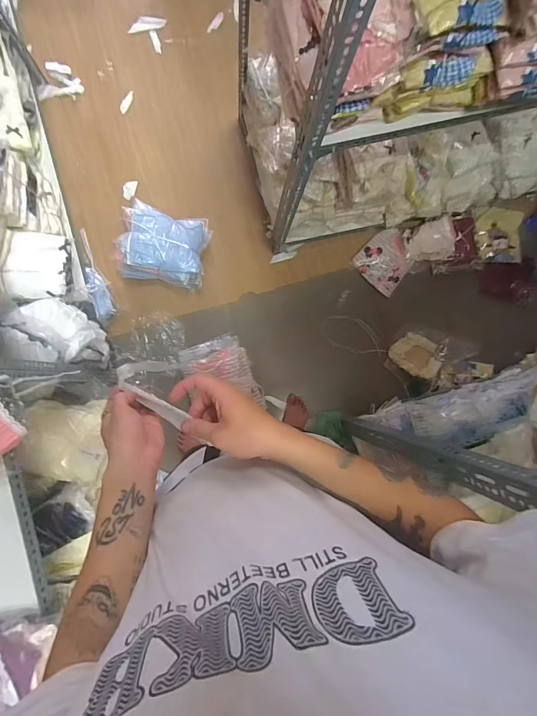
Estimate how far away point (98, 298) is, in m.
1.399
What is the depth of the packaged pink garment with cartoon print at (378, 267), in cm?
153.1
